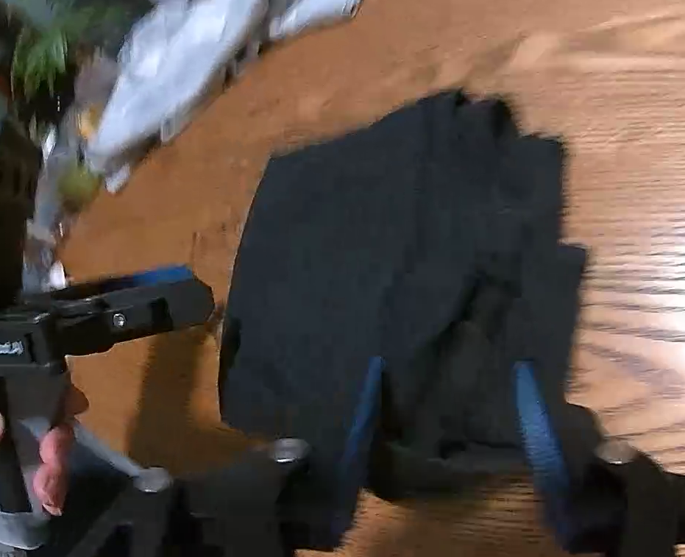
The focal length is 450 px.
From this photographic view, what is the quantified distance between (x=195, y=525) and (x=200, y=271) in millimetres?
306

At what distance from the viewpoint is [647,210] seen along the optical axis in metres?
0.164

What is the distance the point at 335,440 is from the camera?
8.8 centimetres

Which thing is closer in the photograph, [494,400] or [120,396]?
[494,400]

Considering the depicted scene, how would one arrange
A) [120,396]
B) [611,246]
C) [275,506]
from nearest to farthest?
[275,506] → [611,246] → [120,396]

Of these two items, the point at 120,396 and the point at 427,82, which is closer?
the point at 427,82

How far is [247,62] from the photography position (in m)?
0.433

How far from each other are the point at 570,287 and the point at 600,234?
30mm

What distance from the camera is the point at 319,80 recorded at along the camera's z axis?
34.4cm

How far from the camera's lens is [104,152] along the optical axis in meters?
0.519

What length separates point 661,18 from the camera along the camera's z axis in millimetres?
178

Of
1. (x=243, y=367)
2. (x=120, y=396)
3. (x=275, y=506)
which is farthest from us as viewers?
(x=120, y=396)

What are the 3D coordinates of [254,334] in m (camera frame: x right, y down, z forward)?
(-0.051, 0.032, 0.257)

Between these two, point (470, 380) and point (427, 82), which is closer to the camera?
point (470, 380)

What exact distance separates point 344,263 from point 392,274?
0.030 meters

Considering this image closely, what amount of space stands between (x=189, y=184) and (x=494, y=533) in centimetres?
39.0

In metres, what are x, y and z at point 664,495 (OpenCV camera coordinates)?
(0.051, 0.039, 0.056)

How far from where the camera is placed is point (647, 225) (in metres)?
0.163

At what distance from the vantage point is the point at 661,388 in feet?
0.467

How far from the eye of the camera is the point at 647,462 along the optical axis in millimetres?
64

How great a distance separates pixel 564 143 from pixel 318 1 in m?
0.300

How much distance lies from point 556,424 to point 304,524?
0.179 ft

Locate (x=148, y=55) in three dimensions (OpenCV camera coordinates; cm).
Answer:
(-29.9, -30.9, 56.4)
